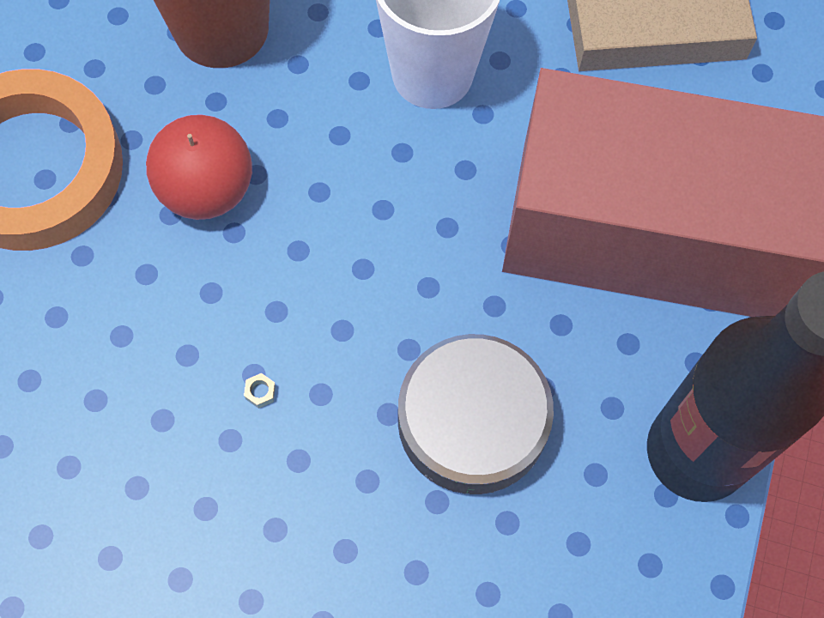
How far off is the can at column 475, row 414 from the nut at column 254, row 383 (mm)? Roughly is fine. Don't use digits. -> one hundred thirty millimetres
Estimate the distance from the camera to the bottle at column 743, row 400. [mm] Roughly is fine. Don't use digits. -> five hundred fifty-seven millimetres
Taking 1000 millimetres as the threshold, is the nut at column 254, row 383 beyond it from the camera? -> nope
If I'm looking through this camera, how far away is the box at column 668, row 195 (mm)? Roughly is fine. Don't use digits. -> six hundred sixty-two millimetres
What's the 3D distance the spot at column 606, row 193 to the spot at column 810, row 80 (mm)? Roughly is fine. Don't use digits. -> two hundred seventeen millimetres
Along the viewing direction, how far away is the can at column 475, row 414 (mm)? Roughly is fine. Don't use digits. -> six hundred seventy-seven millimetres
